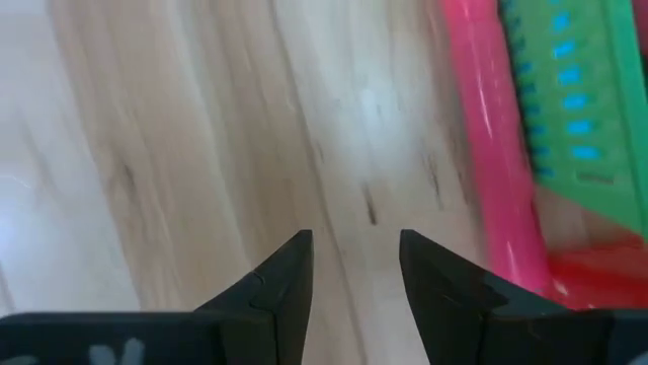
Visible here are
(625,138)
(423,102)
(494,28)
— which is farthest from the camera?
(423,102)

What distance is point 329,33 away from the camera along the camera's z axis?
4.71 inches

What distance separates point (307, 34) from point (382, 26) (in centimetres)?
2.8

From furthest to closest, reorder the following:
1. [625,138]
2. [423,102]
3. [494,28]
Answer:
[423,102] → [494,28] → [625,138]

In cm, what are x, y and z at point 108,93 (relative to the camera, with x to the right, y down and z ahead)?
(-7.8, -3.3, 11.7)

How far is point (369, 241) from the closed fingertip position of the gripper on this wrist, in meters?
0.019

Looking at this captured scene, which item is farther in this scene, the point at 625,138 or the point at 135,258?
the point at 135,258

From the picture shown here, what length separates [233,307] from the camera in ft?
0.196

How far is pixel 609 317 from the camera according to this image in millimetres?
36

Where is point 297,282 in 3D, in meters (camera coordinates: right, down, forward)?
(-0.006, 0.022, 0.076)

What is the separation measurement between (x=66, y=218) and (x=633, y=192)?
169 millimetres

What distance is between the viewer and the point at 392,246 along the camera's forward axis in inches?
5.00

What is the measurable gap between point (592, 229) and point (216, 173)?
0.143 m

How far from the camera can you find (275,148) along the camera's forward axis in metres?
0.122

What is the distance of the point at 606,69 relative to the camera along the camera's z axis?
6.9 cm

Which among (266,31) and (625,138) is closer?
(625,138)

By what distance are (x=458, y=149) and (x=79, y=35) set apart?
14.4cm

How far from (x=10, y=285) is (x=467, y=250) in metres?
0.173

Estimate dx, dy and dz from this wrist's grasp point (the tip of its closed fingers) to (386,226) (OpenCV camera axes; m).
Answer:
(0.013, -0.002, 0.017)

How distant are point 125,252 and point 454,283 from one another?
0.377 ft

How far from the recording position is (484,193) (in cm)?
11.4

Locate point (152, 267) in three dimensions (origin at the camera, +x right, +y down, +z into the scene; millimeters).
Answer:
(-65, 31, 123)

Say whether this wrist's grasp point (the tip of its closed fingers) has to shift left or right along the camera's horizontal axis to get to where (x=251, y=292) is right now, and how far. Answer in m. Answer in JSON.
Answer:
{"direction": "left", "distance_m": 0.025}

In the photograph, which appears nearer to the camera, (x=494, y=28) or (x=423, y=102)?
(x=494, y=28)

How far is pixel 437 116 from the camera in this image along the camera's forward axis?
12.4cm

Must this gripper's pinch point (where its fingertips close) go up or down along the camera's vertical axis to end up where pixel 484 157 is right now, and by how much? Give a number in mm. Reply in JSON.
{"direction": "up", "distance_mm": 28}

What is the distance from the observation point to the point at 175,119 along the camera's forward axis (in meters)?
0.119
